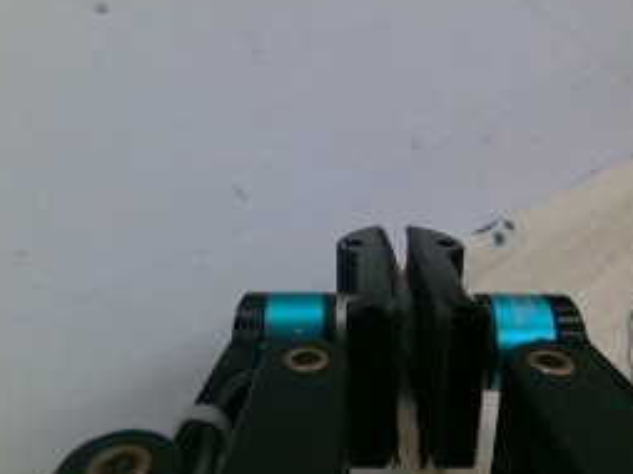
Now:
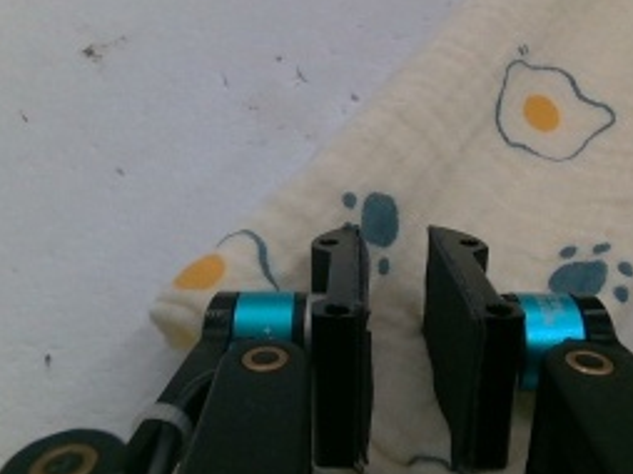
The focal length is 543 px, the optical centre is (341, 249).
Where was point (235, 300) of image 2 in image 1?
on the gripper
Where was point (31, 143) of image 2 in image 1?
hidden
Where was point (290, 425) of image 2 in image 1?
on the gripper
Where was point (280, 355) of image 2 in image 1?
on the gripper
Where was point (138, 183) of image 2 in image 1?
hidden
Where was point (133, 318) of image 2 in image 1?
out of view
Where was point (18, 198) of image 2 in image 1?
hidden
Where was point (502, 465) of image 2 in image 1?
on the gripper
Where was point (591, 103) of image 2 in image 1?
out of view
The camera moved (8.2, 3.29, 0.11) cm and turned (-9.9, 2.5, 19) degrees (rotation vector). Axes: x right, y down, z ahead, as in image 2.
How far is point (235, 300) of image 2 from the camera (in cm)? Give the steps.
Match in image 1: it moves with the camera, so can't triangulate
Depth by eye ≈ 8.3 cm
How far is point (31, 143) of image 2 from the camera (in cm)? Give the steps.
Match in image 1: hidden, so can't triangulate
Depth by eye ≈ 13.7 cm
